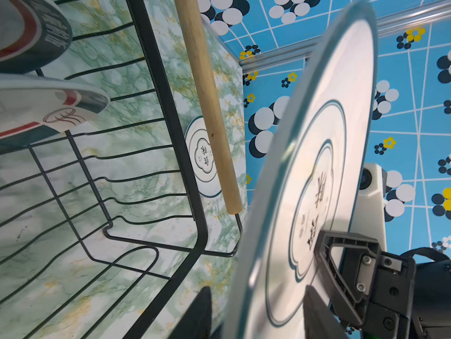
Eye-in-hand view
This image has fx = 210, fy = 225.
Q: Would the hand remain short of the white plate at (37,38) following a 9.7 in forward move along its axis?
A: No
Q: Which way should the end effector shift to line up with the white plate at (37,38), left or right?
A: I'd say left.
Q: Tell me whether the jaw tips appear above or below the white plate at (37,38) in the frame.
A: In the frame, the jaw tips are below the white plate at (37,38).
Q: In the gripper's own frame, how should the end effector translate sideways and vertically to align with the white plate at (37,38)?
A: It's 6.3 in left and 4.0 in up.
